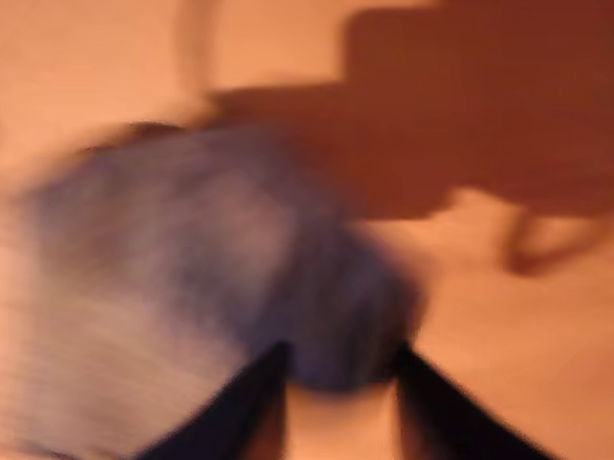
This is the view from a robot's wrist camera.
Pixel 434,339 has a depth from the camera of 232 millimeters.
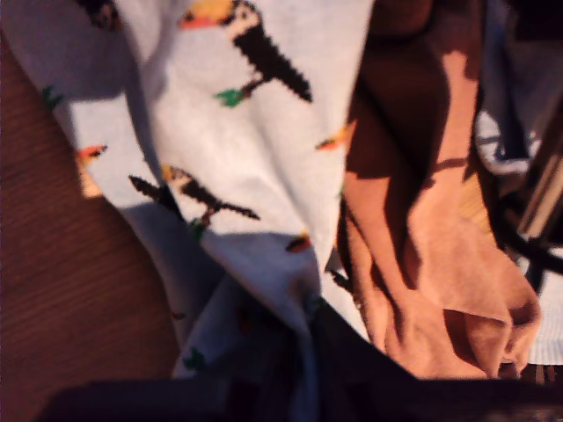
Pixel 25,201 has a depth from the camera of 120 millimeters.
